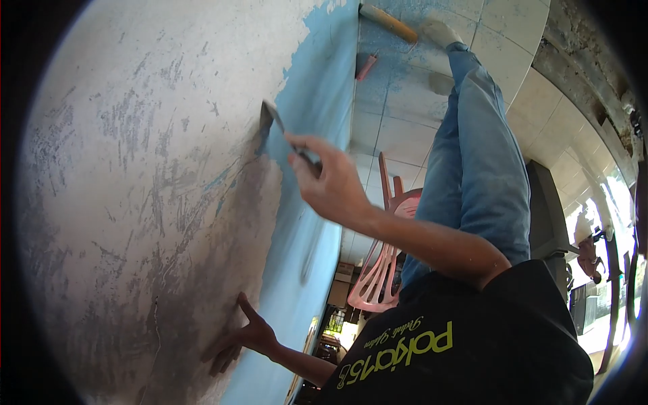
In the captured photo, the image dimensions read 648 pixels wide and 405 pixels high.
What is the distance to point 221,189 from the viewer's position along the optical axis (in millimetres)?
220

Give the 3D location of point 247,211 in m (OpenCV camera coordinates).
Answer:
(-0.133, 0.007, 0.296)

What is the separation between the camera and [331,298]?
325.3 cm

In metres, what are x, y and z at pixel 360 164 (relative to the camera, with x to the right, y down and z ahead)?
(0.165, -0.273, 1.322)

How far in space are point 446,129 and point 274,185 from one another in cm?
59.2

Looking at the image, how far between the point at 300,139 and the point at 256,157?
0.084 meters

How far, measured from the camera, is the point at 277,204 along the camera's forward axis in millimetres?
403

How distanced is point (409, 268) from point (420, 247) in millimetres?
218

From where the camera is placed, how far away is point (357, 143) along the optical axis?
1176 mm

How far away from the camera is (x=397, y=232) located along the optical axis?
23.1cm

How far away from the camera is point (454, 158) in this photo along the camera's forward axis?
19.57 inches

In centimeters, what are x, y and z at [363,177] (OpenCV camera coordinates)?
(19.4, -20.7, 142.9)

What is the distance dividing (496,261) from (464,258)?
0.183ft

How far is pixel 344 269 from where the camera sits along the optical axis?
3.341 metres

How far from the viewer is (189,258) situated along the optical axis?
0.181 m

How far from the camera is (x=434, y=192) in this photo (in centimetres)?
48.0
